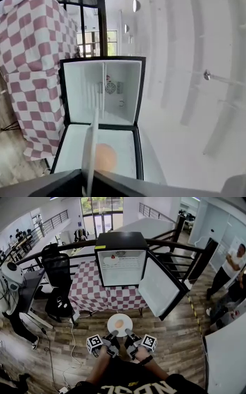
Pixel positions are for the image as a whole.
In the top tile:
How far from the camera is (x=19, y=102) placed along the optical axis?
43.2 cm

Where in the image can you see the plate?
(89, 152)

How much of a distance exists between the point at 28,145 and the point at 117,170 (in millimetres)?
711

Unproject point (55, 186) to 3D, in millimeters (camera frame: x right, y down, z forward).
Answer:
(-44, 62, 46)

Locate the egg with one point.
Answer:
(105, 154)

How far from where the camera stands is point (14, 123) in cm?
70.0

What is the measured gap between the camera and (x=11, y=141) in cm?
63.0

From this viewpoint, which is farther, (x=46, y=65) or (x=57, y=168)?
(x=46, y=65)

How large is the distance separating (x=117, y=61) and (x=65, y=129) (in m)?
0.464

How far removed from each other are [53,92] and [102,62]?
30.5 centimetres

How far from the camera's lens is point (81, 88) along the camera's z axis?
762 millimetres

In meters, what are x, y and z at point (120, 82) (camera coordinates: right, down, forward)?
(-0.021, -0.117, 0.794)

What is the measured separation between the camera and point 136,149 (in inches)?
20.72

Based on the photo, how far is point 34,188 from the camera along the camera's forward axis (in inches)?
1.46

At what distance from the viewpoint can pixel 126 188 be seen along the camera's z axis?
0.060m

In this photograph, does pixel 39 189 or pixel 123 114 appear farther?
pixel 123 114

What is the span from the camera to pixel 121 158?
1.556 ft

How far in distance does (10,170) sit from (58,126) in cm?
98.7

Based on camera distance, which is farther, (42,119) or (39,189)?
(42,119)
